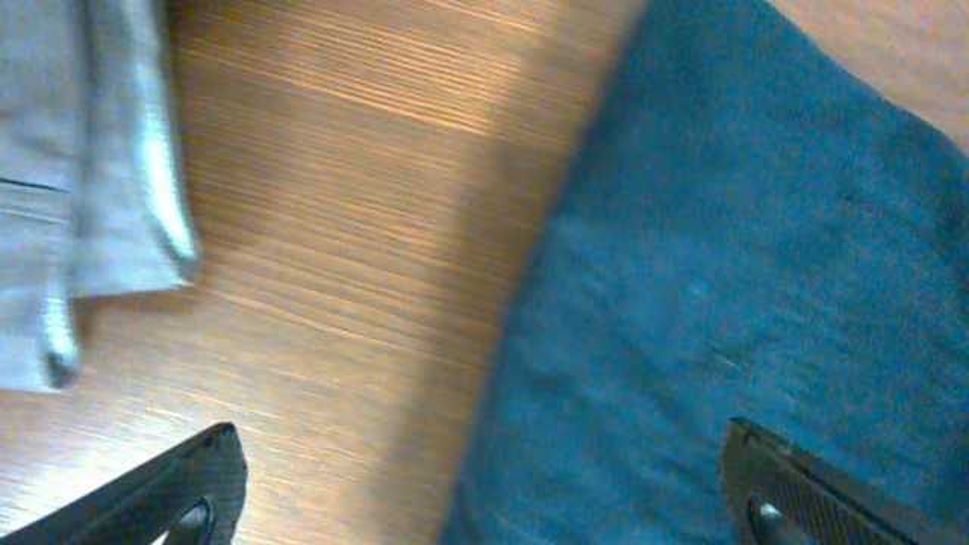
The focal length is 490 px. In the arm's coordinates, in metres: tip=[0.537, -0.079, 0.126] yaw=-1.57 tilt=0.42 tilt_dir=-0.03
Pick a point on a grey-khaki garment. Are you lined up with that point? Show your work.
Grey-khaki garment: pixel (96, 224)
Where the gripper would land: (480, 336)
Error right in the picture ≈ -0.145 m
Error up in the picture ≈ 0.047 m
Picture right, in the arm's axes = (cos(yaw), sin(yaw)) = (cos(-1.57), sin(-1.57)) = (0.001, -1.000)
Picture up, in the arm's axes = (-sin(yaw), cos(yaw)) = (1.000, 0.001)
Move = error right × picture right + error up × picture up = -0.145 × (0.001, -1.000) + 0.047 × (1.000, 0.001) = (0.047, 0.145) m
Target = tip + move = (0.537, -0.079) + (0.047, 0.145) = (0.584, 0.066) m
Distance to move = √(0.047² + 0.145²) = 0.152 m
Lined up (within 0.02 m)? 0.152 ≥ 0.02, so no
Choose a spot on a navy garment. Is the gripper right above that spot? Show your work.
Navy garment: pixel (745, 286)
Where the gripper would land: (480, 336)
Error right in the picture ≈ 0.118 m
Error up in the picture ≈ 0.024 m
Picture right, in the arm's axes = (cos(yaw), sin(yaw)) = (cos(-1.57), sin(-1.57)) = (0.001, -1.000)
Picture up, in the arm's axes = (-sin(yaw), cos(yaw)) = (1.000, 0.001)
Move = error right × picture right + error up × picture up = 0.118 × (0.001, -1.000) + 0.024 × (1.000, 0.001) = (0.024, -0.118) m
Target = tip + move = (0.537, -0.079) + (0.024, -0.118) = (0.561, -0.197) m
Distance to move = √(0.024² + (-0.118)²) = 0.120 m
Lined up (within 0.02 m)? 0.120 ≥ 0.02, so no
